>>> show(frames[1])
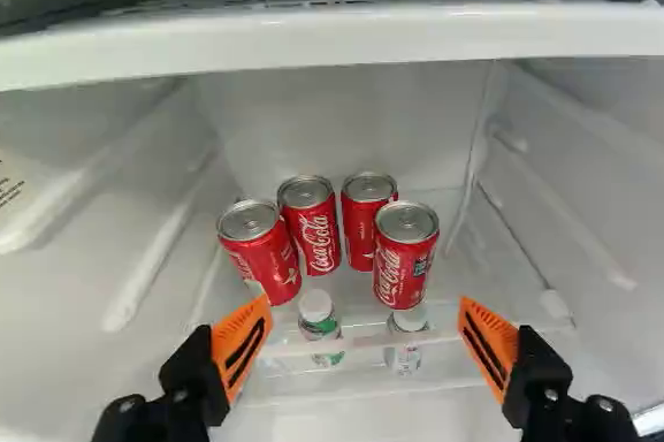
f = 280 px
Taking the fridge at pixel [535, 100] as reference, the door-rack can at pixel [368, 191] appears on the left side in the photo.
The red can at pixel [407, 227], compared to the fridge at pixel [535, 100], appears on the left side in the image.
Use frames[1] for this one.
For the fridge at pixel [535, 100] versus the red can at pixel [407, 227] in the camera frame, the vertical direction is up.
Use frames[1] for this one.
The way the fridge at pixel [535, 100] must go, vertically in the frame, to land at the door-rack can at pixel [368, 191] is down.
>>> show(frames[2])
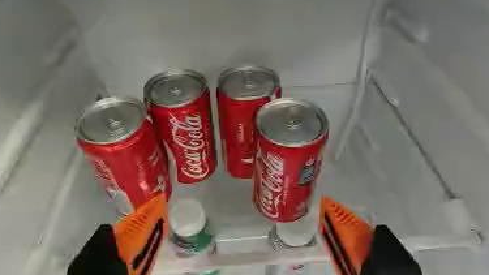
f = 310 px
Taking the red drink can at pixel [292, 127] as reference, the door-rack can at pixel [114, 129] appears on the left side in the photo.
